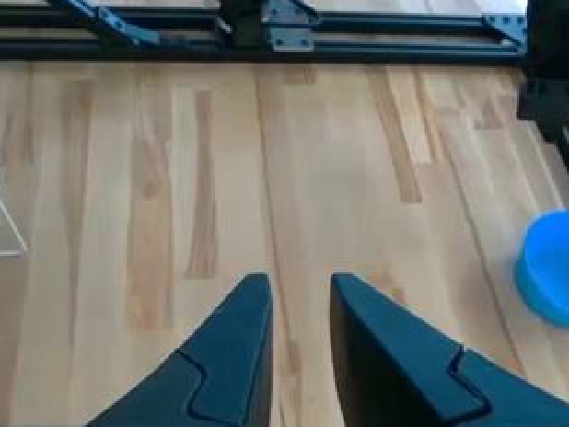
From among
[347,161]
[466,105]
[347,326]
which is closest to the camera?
[347,326]

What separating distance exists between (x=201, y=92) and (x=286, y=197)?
0.17 metres

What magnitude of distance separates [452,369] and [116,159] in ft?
1.93

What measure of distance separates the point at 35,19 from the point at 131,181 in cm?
24.9

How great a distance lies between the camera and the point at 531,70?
0.53 m

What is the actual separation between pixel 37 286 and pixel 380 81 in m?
0.46

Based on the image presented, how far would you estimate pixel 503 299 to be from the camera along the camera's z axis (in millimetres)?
603

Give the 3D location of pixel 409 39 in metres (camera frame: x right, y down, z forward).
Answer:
(0.159, -0.222, 0.771)

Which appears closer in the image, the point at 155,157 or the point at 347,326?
the point at 347,326

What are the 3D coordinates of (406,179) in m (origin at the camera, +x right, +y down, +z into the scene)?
(0.132, -0.038, 0.664)

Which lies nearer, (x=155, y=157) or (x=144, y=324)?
(x=144, y=324)

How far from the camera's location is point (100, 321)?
1.735 ft

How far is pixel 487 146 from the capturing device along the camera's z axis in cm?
70.6

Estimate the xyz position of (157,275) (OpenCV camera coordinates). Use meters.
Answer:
(-0.120, 0.058, 0.561)

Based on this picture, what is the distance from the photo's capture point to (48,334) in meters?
0.52

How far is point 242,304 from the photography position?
9.3 cm

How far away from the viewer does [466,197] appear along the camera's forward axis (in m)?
0.66

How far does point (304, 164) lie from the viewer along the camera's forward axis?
655 mm

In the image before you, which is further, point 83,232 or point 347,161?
point 347,161

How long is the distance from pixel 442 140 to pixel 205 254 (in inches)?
12.29

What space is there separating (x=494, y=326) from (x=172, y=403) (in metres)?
0.57

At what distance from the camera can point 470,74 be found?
0.77 metres

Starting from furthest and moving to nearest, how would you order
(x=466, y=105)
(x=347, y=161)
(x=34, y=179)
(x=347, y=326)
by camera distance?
(x=466, y=105), (x=347, y=161), (x=34, y=179), (x=347, y=326)
